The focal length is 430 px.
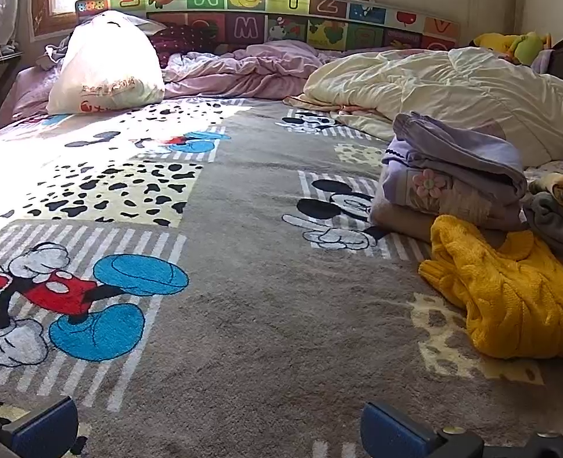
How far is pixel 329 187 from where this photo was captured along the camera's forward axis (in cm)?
75.3

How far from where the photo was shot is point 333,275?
1.676 ft

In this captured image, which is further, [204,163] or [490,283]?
[204,163]

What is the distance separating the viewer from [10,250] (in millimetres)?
498

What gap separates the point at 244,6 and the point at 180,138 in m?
1.081

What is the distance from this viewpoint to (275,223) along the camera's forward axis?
2.029 feet

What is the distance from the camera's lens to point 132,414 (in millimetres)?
308

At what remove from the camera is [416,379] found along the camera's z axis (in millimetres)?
366

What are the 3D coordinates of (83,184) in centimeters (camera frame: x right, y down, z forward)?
(-33.8, -8.6, 69.5)

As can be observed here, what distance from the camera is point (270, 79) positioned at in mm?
1492

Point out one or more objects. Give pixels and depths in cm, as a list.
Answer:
- crumpled yellow knit sweater (516, 296): 37.8 cm
- Mickey Mouse blanket (243, 314): 43.1 cm

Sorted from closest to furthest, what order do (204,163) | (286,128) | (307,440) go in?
(307,440) → (204,163) → (286,128)

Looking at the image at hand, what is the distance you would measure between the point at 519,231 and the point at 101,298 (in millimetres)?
531

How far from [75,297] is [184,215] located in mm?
224

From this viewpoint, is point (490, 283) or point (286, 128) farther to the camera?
point (286, 128)

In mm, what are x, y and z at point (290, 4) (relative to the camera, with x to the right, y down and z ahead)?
(70, -984, 1718)

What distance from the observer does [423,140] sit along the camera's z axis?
1.861 feet

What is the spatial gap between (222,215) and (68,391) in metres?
0.358
